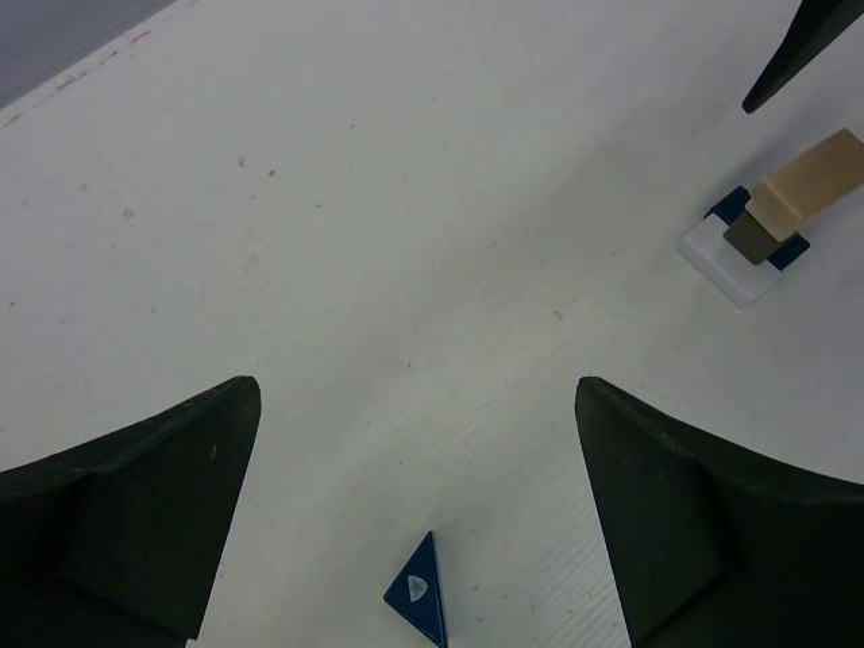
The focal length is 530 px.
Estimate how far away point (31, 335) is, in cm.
35.2
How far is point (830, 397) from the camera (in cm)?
31.9
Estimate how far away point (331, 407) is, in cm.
32.8
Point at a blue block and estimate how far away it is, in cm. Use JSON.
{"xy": [412, 594], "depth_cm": 26.5}
